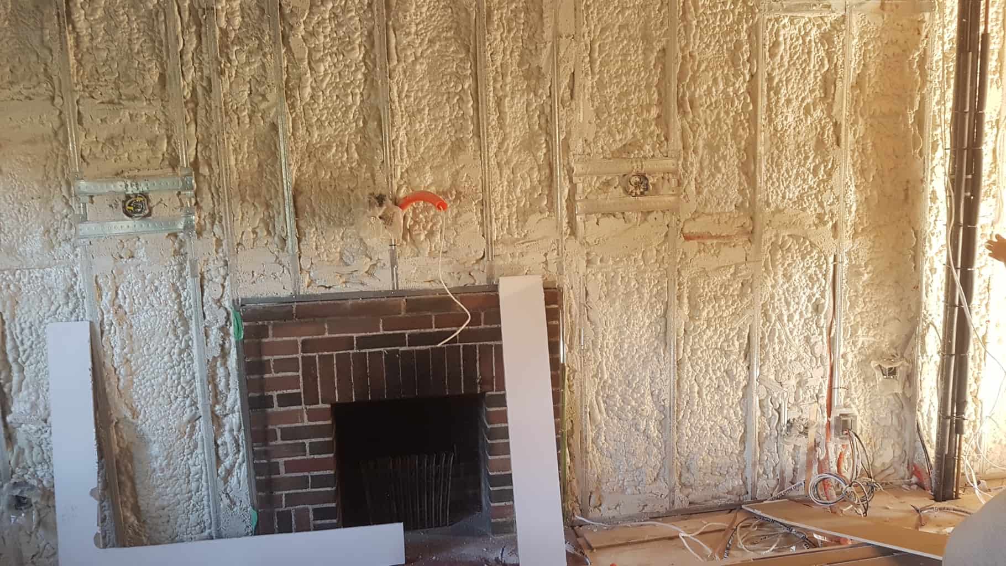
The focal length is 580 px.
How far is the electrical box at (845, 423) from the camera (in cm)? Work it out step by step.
Edge pixels: (843, 407), (843, 439)
True span ~ 13.4 cm
Apparent span = 439 - 407 = 32 px
Depth = focal length * true span / apparent span = 580 * 13.4 / 32 = 242.9 cm
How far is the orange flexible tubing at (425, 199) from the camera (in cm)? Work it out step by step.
Edge pixels: (397, 204), (447, 205)
True span ~ 17.9 cm
Apparent span = sqrt((447 - 397)**2 + (205 - 204)**2) = 50 px
Depth = focal length * true span / apparent span = 580 * 17.9 / 50 = 207.6 cm
